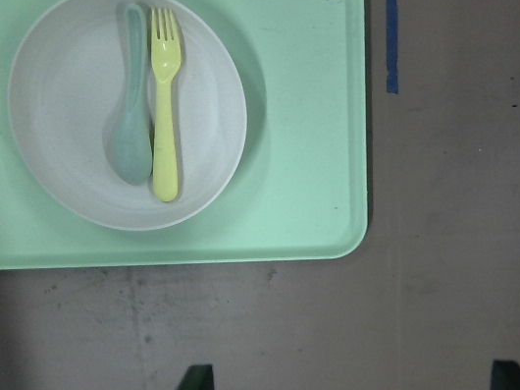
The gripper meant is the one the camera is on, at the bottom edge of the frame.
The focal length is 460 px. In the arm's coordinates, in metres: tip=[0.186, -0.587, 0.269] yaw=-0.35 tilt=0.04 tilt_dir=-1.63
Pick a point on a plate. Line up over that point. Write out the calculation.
Plate: at (66, 81)
Going straight down, the gripper lands at: (328, 233)
Error right in the picture: about -0.223 m
Error up in the picture: about 0.141 m
Picture right, in the arm's axes = (cos(yaw), sin(yaw)) = (cos(-0.35), sin(-0.35)) = (0.939, -0.343)
Picture up, in the arm's axes = (-sin(yaw), cos(yaw)) = (0.343, 0.939)
Move = error right * picture right + error up * picture up = -0.223 * (0.939, -0.343) + 0.141 * (0.343, 0.939) = (-0.161, 0.209) m
New position = tip + move = (0.186, -0.587) + (-0.161, 0.209) = (0.025, -0.378) m
Distance to move = sqrt((-0.161)^2 + 0.209^2) = 0.264 m
Already lined up (within 0.02 m)? 0.264 >= 0.02, so no
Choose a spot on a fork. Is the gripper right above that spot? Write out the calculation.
Fork: at (164, 29)
Going straight down, the gripper lands at: (328, 233)
Error right in the picture: about -0.133 m
Error up in the picture: about 0.179 m
Picture right, in the arm's axes = (cos(yaw), sin(yaw)) = (cos(-0.35), sin(-0.35)) = (0.939, -0.343)
Picture up, in the arm's axes = (-sin(yaw), cos(yaw)) = (0.343, 0.939)
Move = error right * picture right + error up * picture up = -0.133 * (0.939, -0.343) + 0.179 * (0.343, 0.939) = (-0.063, 0.214) m
New position = tip + move = (0.186, -0.587) + (-0.063, 0.214) = (0.123, -0.373) m
Distance to move = sqrt((-0.063)^2 + 0.214^2) = 0.223 m
Lined up (within 0.02 m)? 0.223 >= 0.02, so no
